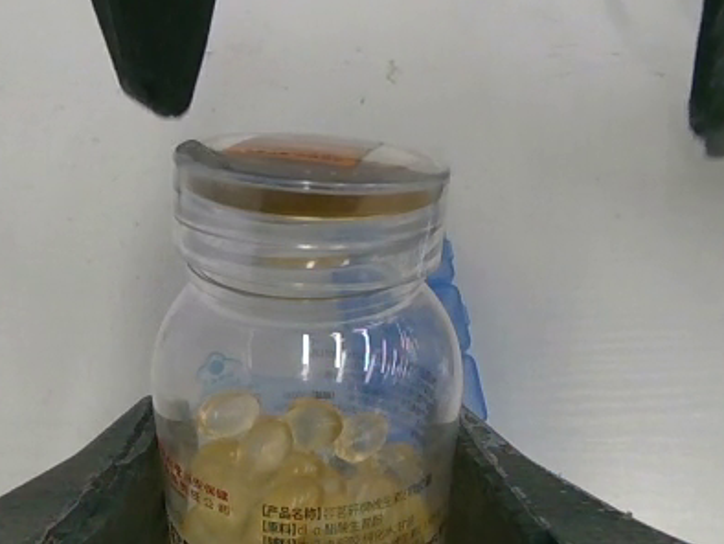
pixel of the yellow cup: no yellow cup in view
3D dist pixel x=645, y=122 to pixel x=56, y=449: 28.8 cm
